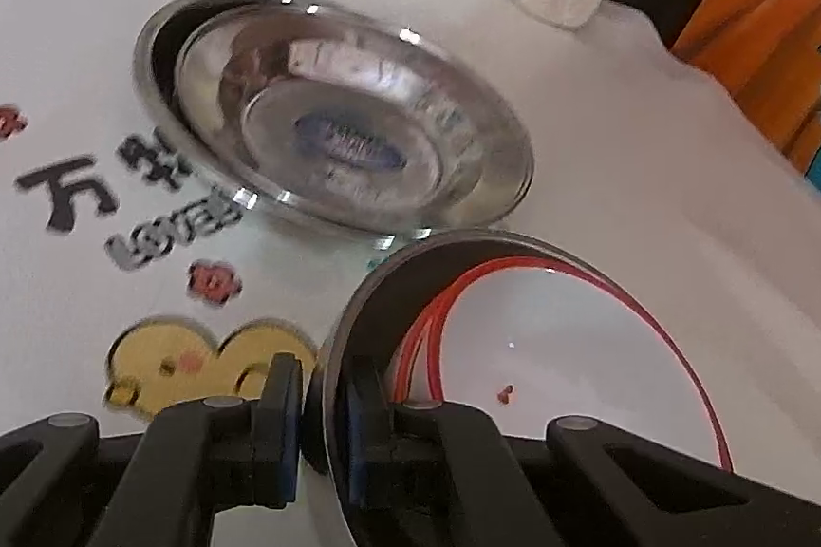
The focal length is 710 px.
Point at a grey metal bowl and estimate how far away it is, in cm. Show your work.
Position in the image: (333, 117)
Edges: (173, 69), (530, 179)
Span in pixels = √((530 − 173)² + (179 − 69)²) = 374 px
Actual span ≈ 15.4 cm
Depth = focal length × actual span ÷ span in pixels = 710 × 15.4 ÷ 374 = 29.2 cm
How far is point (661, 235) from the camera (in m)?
0.374
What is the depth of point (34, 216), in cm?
23.3
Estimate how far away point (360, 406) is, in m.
0.113
